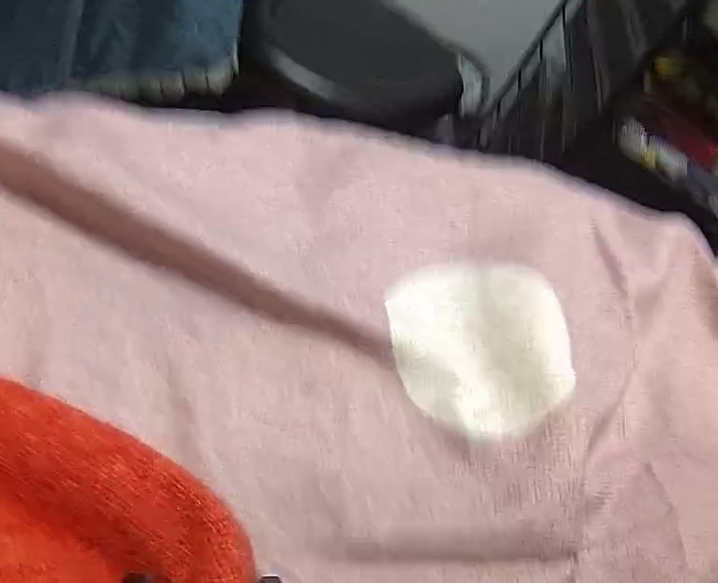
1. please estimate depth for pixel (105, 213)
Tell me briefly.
About 0.245 metres from the camera.
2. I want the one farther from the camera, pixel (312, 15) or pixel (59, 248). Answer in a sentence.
Pixel (312, 15), it's more distant.
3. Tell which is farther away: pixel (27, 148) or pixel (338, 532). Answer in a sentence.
It would be pixel (27, 148).
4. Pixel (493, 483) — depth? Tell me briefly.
Maybe 0.217 metres.
